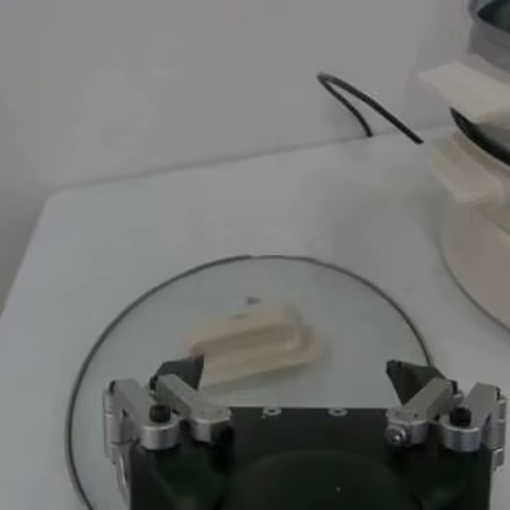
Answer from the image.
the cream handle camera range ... 324 mm.
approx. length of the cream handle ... 92 mm.
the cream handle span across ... 50 mm.
